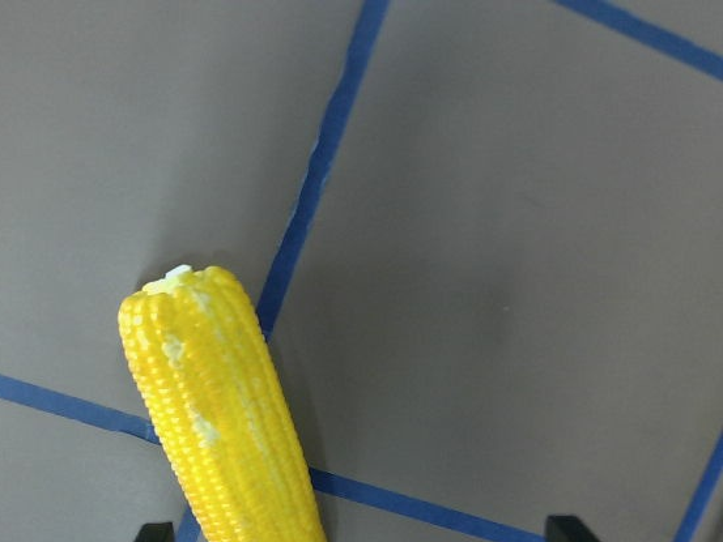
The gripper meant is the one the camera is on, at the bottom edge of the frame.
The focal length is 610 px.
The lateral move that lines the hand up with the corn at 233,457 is 4.3 cm to the left.
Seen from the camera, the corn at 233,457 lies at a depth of 24.0 cm.
